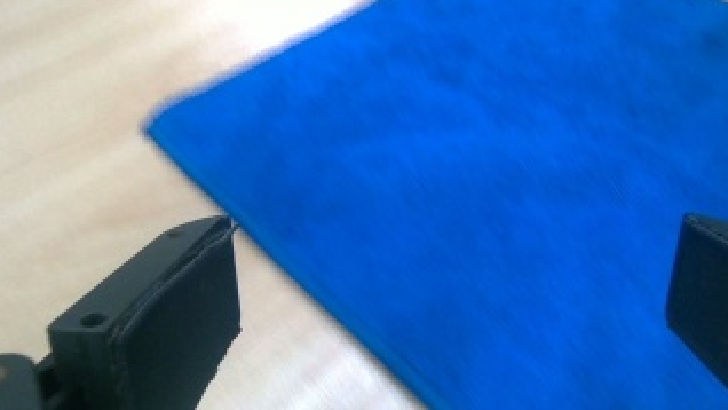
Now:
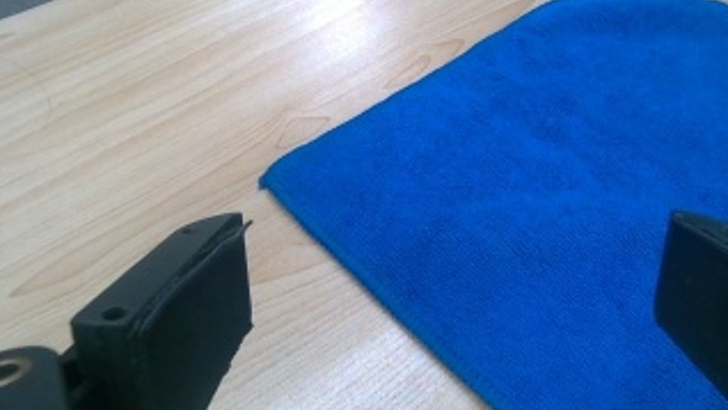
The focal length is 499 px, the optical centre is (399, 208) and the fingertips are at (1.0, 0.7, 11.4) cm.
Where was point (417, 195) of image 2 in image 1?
[305, 140]
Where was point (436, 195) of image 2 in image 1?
[324, 139]
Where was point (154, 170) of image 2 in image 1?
[30, 121]
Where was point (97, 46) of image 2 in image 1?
out of view
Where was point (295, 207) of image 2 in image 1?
[178, 154]
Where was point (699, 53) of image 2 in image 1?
[606, 1]
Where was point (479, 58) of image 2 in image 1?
[383, 9]
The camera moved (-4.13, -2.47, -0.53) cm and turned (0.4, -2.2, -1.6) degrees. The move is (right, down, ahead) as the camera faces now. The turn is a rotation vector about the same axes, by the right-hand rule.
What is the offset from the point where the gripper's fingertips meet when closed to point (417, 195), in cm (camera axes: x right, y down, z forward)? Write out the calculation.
Same point in image 1: (305, 140)
Lens distortion: small
Without the rotation = (305, 140) rotated by (-0.4, 2.2, 1.6) degrees = (327, 142)
Disparity in x = 327 - 417 = -90 px
Pixels from centre = 327 - 399 = -72 px
Depth = (focal length · move right - pixels from centre · move ahead) / disparity = (499 · (-4.13) - (-72) · (-0.53)) / (-90) = (-2060.87 - 38.16) / (-90) = -2099.03 / (-90) = 23.3 cm
Right of the camera = (x - centre x) · depth / focal length = (417 - 399) · 23.3 / 499 = 0.8 cm
Down from the camera = (y - centre y) · depth / focal length = (195 - 208) · 23.3 / 499 = -0.6 cm
Offset = (right, down, depth) - fingertips = (0.8, -0.6, 23.3) - (1.0, 0.7, 11.4) = (-0.2, -1.3, 11.9) cm
Would the fingertips close on that exact spot? no
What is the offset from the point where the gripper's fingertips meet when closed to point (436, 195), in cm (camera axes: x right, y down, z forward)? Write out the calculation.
Same point in image 1: (324, 139)
Lens distortion: small
Without the rotation = (324, 139) rotated by (-0.4, 2.2, 1.6) degrees = (345, 141)
Disparity in x = 345 - 436 = -91 px
Pixels from centre = 345 - 399 = -54 px
Depth = (focal length · move right - pixels from centre · move ahead) / disparity = (499 · (-4.13) - (-54) · (-0.53)) / (-91) = (-2060.87 - 28.62) / (-91) = -2089.49 / (-91) = 23.0 cm
Right of the camera = (x - centre x) · depth / focal length = (436 - 399) · 23.0 / 499 = 1.7 cm
Down from the camera = (y - centre y) · depth / focal length = (195 - 208) · 23.0 / 499 = -0.6 cm
Offset = (right, down, depth) - fingertips = (1.7, -0.6, 23.0) - (1.0, 0.7, 11.4) = (0.7, -1.3, 11.6) cm
Would the fingertips close on that exact spot? no
